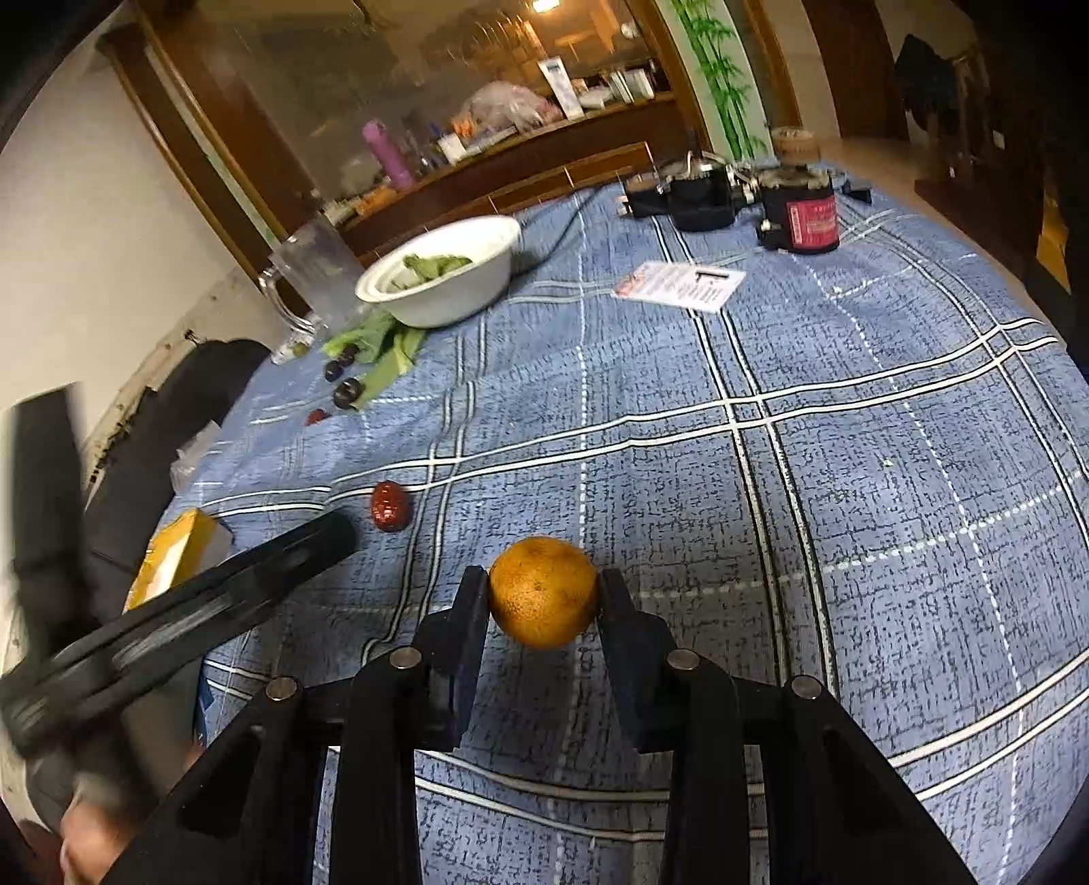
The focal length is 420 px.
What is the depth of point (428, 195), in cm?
86.9
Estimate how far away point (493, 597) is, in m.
0.114
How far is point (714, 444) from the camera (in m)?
0.164
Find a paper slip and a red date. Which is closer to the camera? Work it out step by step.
Paper slip: at (693, 287), depth ≈ 23.9 cm
Red date: at (391, 505), depth ≈ 20.4 cm
Comparison: 20.4 < 23.9
Answer: red date
